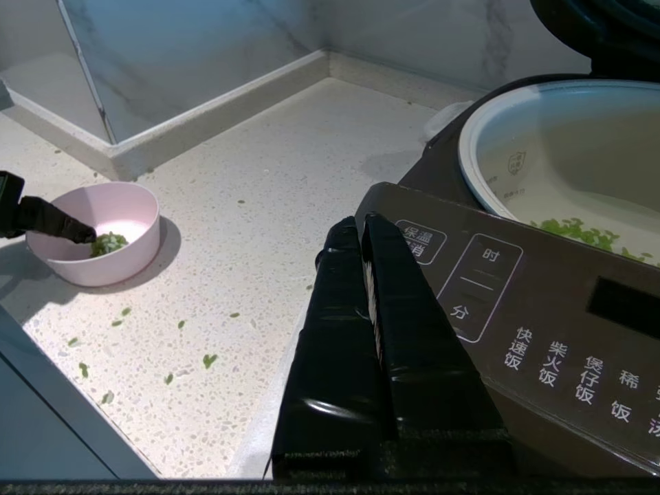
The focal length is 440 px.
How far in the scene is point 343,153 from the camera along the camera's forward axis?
58.4cm

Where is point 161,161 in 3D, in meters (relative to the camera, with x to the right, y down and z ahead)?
(-0.217, -0.111, 0.567)

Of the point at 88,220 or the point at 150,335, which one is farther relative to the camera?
the point at 88,220

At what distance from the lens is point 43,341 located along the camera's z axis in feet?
1.232

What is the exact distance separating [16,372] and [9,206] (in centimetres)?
35.4

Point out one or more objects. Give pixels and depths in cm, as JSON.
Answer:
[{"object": "pale pink bowl", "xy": [123, 265], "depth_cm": 40.5}, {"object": "rice cooker", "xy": [577, 324], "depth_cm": 14.3}]

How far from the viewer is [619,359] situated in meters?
0.133

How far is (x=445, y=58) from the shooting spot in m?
0.643

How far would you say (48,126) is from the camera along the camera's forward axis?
0.588 meters

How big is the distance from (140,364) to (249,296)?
10.7 centimetres

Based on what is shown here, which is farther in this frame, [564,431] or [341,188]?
[341,188]

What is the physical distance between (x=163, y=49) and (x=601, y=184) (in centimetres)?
49.1

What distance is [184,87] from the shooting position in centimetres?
56.7

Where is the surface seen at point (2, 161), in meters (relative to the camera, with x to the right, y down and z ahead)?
(-0.433, -0.113, 0.579)

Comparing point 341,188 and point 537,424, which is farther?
point 341,188

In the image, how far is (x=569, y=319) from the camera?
0.475 ft

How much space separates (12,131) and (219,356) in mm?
529

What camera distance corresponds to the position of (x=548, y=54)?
557 mm
